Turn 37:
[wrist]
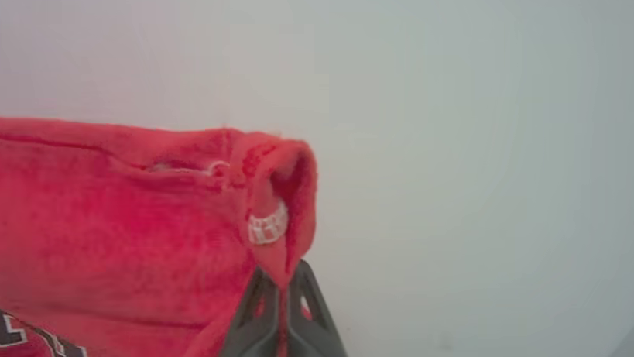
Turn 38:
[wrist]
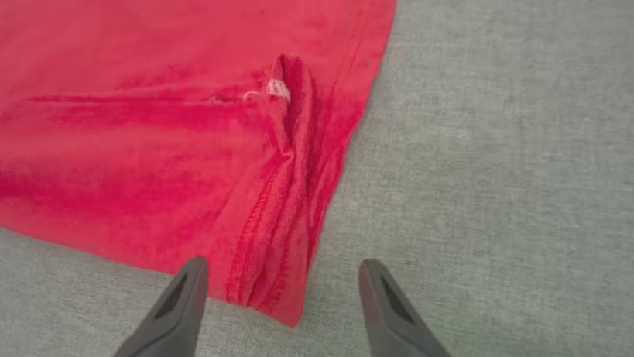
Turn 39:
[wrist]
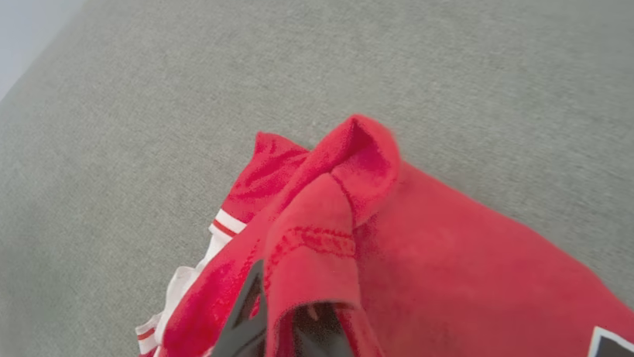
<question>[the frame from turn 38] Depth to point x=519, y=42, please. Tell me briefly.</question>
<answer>Maybe 7.8 inches.</answer>
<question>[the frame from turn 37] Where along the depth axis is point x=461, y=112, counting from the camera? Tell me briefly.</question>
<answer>The camera is 7.3 inches from point x=461, y=112.</answer>
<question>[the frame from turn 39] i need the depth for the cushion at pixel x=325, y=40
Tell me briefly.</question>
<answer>Somewhere near 12.0 inches.</answer>
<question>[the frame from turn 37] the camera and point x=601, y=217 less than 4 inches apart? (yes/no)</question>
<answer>No</answer>
